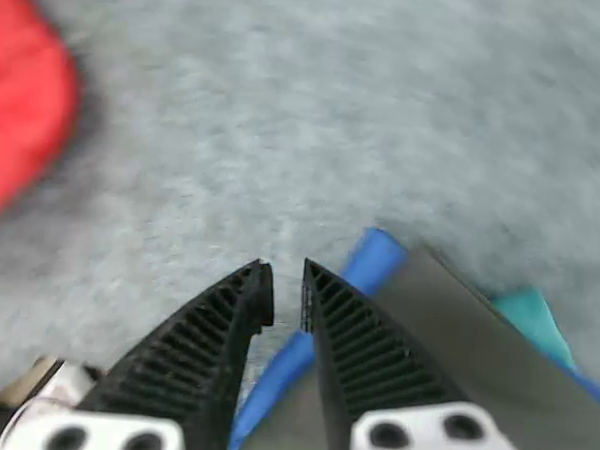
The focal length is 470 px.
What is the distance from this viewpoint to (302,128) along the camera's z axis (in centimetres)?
21.5

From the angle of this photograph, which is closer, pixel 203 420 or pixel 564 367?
pixel 203 420

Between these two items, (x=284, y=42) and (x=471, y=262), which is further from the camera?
(x=471, y=262)

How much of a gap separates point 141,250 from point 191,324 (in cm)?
14.8

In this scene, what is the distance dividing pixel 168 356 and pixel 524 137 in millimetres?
189

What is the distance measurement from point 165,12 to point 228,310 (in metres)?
0.144

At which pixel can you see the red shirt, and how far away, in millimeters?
[19,106], 205 millimeters

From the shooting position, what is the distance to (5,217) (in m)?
0.239

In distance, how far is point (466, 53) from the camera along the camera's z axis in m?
0.201

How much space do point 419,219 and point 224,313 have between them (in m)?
0.143

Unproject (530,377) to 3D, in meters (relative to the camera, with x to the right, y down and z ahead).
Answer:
(0.096, 0.063, 0.197)

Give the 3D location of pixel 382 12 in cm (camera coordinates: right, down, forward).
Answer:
(3.5, -8.9, 19.5)

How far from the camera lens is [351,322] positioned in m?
0.109

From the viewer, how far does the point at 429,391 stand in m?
0.088

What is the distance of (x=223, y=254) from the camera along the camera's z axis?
0.242 m

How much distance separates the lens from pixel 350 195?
0.747 feet

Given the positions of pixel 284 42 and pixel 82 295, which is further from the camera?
pixel 82 295

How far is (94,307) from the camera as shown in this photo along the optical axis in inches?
10.16
